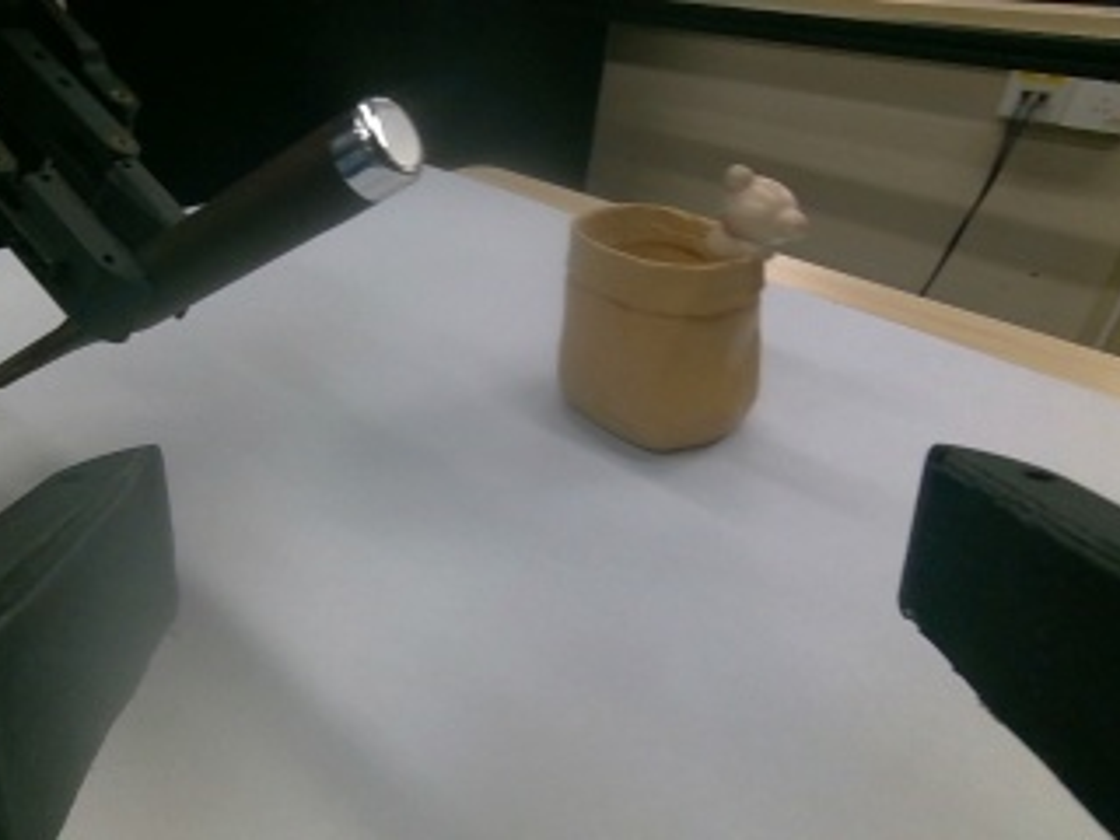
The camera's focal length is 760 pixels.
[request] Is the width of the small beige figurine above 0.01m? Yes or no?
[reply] Yes
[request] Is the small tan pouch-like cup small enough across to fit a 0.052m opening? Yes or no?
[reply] No
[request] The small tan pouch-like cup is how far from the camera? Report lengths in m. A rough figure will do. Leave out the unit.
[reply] 0.29
